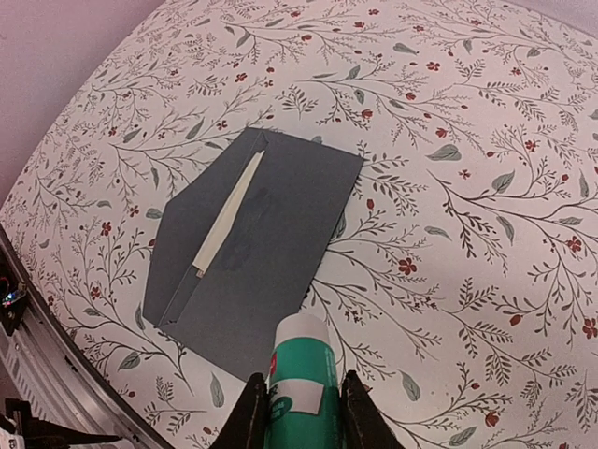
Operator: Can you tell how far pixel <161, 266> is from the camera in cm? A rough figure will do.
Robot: 28
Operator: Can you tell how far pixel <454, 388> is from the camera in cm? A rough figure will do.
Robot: 20
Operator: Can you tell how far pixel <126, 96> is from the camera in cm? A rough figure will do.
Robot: 43
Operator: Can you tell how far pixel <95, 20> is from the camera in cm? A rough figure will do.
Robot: 49
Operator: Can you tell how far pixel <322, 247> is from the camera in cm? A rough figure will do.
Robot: 26
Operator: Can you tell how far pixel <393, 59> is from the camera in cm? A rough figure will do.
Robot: 33
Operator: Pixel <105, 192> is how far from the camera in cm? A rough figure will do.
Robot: 35
